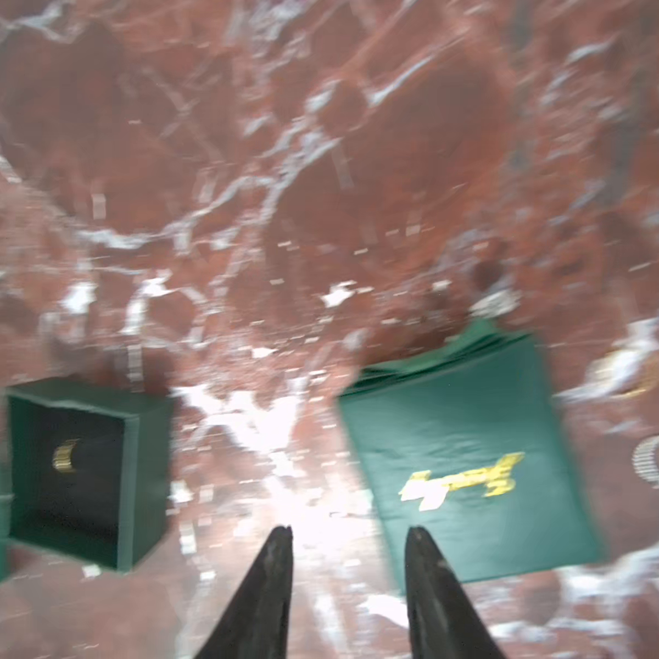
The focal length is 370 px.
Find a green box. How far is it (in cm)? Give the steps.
Position in the image: (89, 509)
Edges: (11, 471), (169, 478)
Size in the image = √((169 − 11)² + (478 − 471)²) = 158 px
Actual size ≈ 8.7 cm
Distance from the camera = focal length × actual size / size in the image = 370 × 8.7 / 158 = 20.4 cm
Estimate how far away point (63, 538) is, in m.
0.208
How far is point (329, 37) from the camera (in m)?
0.184
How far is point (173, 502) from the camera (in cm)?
21.9
